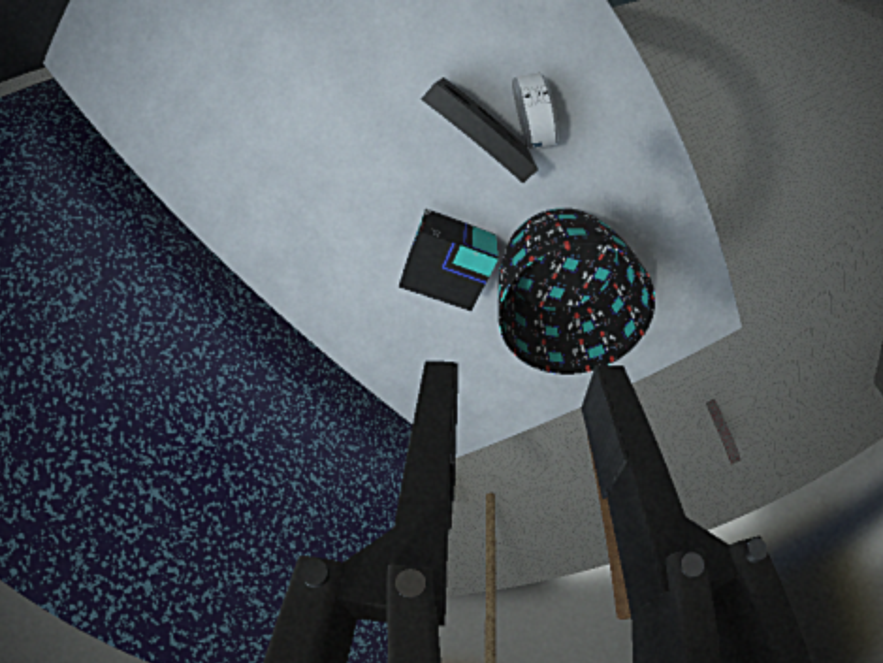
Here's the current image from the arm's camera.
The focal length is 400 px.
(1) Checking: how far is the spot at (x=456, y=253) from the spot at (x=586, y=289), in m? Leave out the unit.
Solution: 0.22
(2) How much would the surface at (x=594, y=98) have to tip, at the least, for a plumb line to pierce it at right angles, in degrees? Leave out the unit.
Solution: 0
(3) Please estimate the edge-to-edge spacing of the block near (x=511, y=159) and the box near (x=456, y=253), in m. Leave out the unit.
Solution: 0.11
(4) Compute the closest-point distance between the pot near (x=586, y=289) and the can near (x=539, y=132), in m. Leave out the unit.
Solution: 0.09
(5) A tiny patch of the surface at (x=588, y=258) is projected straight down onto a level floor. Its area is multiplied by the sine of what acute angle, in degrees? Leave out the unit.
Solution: 90
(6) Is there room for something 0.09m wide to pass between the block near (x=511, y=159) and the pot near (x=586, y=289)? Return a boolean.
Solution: False
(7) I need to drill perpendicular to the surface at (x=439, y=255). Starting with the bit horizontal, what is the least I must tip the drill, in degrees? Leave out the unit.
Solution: 90
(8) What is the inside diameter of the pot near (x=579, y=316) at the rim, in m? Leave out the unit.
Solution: 0.19
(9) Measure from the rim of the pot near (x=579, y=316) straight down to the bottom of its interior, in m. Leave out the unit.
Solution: 0.13
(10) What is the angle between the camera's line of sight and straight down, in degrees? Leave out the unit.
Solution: 39
